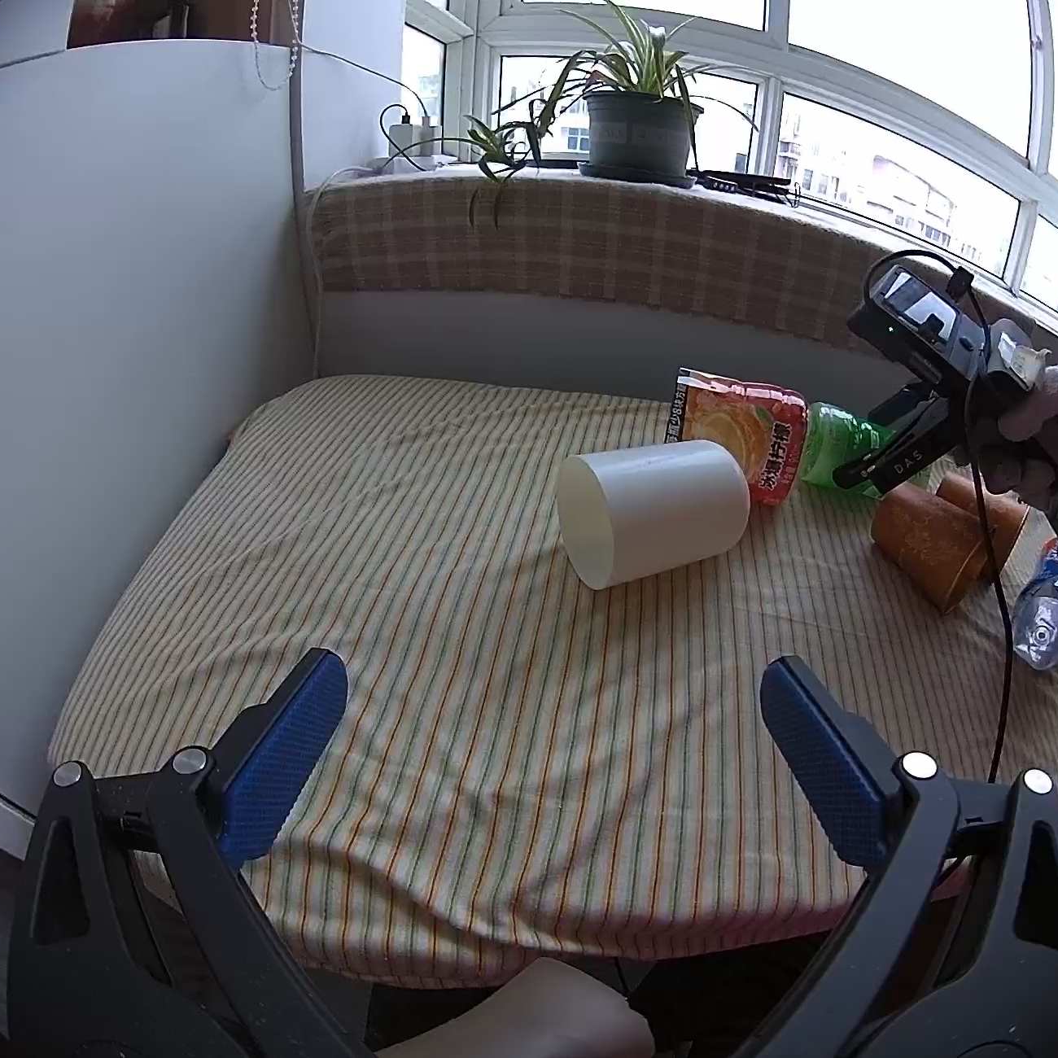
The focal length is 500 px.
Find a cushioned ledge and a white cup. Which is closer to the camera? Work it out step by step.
Cushioned ledge: at (588, 245), depth ~ 46.4 cm
White cup: at (649, 511), depth ~ 24.6 cm
Depths: 24.6 < 46.4
Answer: white cup
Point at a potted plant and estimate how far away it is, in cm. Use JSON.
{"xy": [637, 123], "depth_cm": 43.9}
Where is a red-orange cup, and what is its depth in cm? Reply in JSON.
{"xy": [927, 545], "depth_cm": 26.4}
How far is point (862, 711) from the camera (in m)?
0.222
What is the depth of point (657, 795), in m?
0.193
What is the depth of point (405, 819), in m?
0.178
